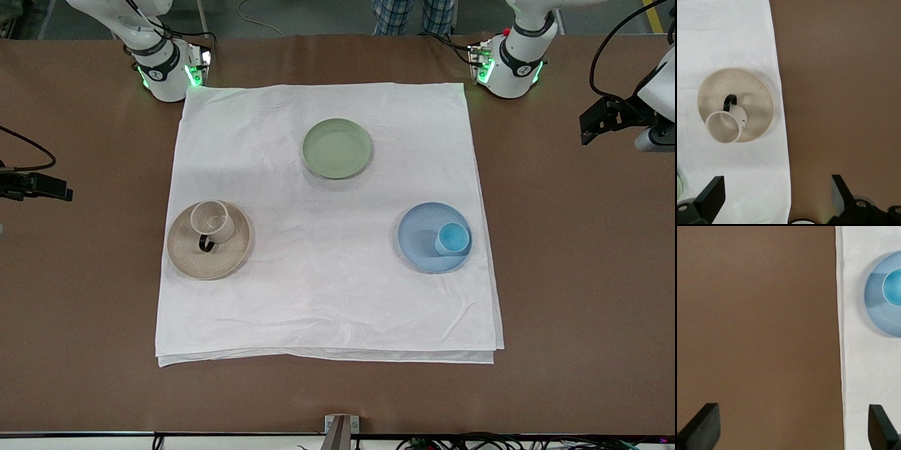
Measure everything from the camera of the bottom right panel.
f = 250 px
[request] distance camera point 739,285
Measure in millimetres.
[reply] 598 millimetres from the camera.
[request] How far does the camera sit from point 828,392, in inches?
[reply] It's 25 inches away.
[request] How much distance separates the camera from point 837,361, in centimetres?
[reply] Roughly 62 centimetres from the viewpoint.
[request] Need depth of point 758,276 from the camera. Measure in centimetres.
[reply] It's about 59 centimetres away.
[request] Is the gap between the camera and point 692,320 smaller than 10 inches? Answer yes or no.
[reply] no
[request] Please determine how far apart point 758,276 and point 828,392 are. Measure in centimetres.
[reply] Close to 33 centimetres.
